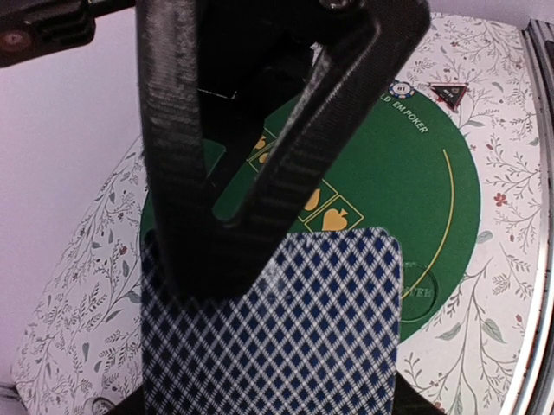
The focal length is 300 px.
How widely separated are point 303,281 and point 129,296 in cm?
39.6

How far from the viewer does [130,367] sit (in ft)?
1.023

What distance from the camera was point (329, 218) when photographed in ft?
1.093

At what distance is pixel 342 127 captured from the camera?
0.053 metres

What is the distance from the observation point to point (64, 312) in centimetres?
39.7

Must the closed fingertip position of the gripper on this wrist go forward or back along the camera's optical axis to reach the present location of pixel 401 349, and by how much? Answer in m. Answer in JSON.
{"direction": "forward", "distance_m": 0.144}

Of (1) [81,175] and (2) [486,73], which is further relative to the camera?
(1) [81,175]

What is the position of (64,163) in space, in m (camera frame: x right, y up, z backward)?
(-0.389, 0.074, -0.448)

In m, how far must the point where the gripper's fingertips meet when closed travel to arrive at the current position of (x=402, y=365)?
0.206

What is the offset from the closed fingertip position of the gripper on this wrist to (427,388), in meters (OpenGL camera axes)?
(0.140, -0.118, -0.116)

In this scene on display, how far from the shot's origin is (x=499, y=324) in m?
0.212

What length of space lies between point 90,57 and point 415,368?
66.8cm

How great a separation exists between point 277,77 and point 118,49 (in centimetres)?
53.8

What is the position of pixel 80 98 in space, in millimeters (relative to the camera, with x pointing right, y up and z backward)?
(-358, 195, -439)

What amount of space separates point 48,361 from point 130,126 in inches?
19.10

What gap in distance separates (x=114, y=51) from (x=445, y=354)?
2.261 feet

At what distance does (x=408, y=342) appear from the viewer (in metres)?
0.239

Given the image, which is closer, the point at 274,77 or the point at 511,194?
the point at 274,77

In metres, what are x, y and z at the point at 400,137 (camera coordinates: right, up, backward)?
(0.165, 0.086, -0.357)

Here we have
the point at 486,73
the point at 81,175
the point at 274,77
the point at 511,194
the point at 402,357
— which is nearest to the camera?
the point at 274,77

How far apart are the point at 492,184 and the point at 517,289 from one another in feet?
0.416

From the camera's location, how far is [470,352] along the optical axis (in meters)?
0.211

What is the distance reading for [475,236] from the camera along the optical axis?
0.262 m

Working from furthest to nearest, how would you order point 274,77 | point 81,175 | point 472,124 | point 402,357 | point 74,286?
point 81,175
point 74,286
point 472,124
point 402,357
point 274,77

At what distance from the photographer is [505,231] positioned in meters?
0.253

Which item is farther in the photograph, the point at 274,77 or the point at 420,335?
the point at 420,335

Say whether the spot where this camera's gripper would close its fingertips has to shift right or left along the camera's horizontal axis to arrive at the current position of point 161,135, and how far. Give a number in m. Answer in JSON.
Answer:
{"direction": "left", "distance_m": 0.018}
